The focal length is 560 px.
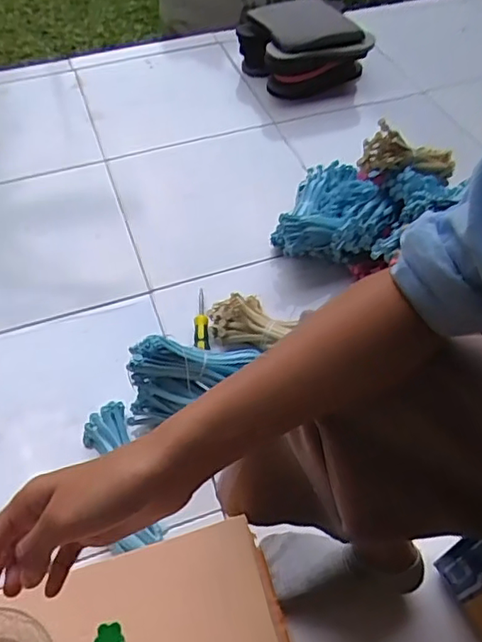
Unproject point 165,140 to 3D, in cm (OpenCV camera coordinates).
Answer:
(-19.9, -47.4, 144.8)

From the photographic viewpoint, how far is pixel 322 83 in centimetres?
124.5

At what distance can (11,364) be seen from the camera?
954 mm

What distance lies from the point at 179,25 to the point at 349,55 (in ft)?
1.776

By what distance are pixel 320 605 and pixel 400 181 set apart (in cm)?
60.6

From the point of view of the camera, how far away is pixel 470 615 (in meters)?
0.644

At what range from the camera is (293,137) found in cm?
129.3

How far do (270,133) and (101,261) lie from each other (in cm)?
80.5

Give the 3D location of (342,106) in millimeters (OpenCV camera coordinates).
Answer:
(241, -509, 1317)

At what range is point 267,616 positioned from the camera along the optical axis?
46.6 cm

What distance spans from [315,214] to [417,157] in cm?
18.5

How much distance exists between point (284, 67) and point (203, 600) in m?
1.059

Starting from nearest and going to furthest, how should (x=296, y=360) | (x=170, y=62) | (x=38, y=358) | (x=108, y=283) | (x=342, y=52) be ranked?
(x=296, y=360), (x=38, y=358), (x=342, y=52), (x=170, y=62), (x=108, y=283)

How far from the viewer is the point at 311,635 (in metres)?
0.645

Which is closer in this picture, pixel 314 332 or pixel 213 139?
pixel 314 332

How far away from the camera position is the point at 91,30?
1.901 metres

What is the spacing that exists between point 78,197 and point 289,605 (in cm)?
126.3

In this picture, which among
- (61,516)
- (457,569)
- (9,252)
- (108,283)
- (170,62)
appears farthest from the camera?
(108,283)

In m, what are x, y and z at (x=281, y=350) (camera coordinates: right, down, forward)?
(0.025, 0.018, 0.347)

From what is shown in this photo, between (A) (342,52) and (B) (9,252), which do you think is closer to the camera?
(A) (342,52)

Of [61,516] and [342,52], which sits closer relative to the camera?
[61,516]

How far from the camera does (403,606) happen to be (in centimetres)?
66.7

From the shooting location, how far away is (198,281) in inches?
38.58
